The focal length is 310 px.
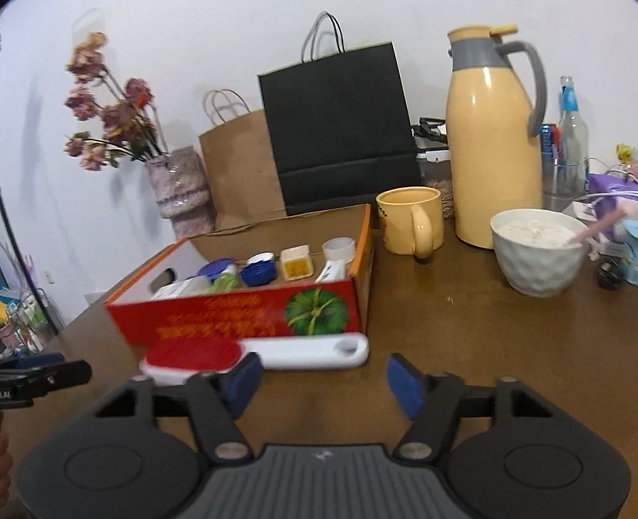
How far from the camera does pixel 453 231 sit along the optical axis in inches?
18.38

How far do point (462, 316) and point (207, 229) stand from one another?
24.01 inches

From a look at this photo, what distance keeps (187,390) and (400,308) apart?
0.884 feet

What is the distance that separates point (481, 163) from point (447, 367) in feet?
0.87

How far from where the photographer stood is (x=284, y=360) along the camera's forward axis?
255mm

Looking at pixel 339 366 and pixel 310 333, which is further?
pixel 310 333

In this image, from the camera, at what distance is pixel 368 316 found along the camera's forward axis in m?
0.32

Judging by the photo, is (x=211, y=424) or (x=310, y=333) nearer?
(x=211, y=424)

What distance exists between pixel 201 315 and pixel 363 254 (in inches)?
6.76

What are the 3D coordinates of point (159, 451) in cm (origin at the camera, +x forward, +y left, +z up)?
(4.8, 3.2, -3.7)

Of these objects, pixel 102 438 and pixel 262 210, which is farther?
pixel 262 210

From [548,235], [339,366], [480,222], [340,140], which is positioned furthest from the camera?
[340,140]

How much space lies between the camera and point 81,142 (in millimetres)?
608

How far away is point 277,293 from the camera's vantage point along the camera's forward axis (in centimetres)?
26.9

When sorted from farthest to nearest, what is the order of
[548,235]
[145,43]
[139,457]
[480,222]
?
[145,43] → [480,222] → [548,235] → [139,457]

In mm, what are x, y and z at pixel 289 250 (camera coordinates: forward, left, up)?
(445, 42, 14)

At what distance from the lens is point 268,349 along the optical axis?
0.872 ft

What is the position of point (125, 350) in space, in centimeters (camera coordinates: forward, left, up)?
(35.9, 26.7, -11.9)

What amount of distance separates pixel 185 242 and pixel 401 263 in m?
0.36

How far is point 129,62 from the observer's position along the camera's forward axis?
24.76 inches

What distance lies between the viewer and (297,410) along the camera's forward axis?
224 millimetres

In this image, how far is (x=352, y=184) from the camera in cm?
53.4

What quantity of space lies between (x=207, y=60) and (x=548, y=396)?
0.83 meters
